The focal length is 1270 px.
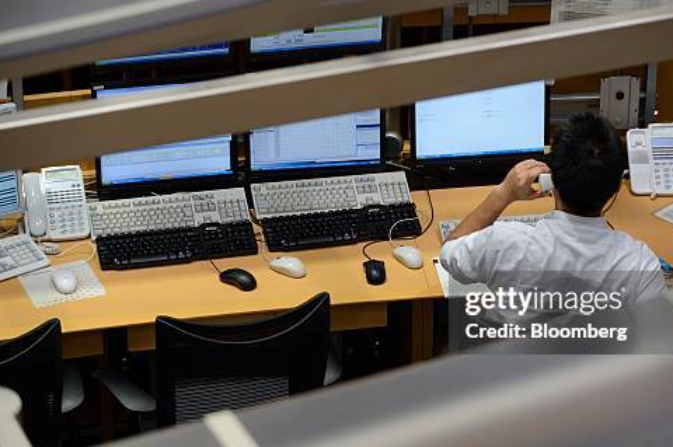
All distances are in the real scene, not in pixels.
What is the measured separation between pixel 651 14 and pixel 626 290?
7.80 ft

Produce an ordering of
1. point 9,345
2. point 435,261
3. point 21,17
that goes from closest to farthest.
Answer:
point 21,17 → point 9,345 → point 435,261

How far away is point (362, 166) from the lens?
3.91 metres

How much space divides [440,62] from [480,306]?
51 cm

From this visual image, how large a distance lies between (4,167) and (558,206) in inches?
101

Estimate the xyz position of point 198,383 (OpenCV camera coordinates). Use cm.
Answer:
(-34, 40, 318)

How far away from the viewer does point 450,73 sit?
713 millimetres

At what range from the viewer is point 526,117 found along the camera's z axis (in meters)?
3.93

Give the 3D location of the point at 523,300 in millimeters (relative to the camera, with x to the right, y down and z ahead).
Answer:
(173, 71, 1171)

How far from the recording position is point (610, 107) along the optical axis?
13.2ft

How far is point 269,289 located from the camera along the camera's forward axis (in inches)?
137

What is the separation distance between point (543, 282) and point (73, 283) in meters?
1.27

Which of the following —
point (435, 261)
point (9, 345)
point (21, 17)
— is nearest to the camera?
point (21, 17)

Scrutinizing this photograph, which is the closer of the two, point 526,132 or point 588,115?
point 588,115

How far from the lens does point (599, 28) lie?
739 mm

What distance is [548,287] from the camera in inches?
121

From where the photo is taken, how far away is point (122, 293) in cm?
346

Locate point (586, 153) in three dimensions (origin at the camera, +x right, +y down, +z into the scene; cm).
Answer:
(60, -17, 303)

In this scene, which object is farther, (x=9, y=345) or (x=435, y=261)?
(x=435, y=261)

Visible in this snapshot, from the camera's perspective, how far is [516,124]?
3932mm

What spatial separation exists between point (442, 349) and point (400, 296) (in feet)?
1.92

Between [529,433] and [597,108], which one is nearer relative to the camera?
[529,433]

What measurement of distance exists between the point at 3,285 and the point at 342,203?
39.5 inches
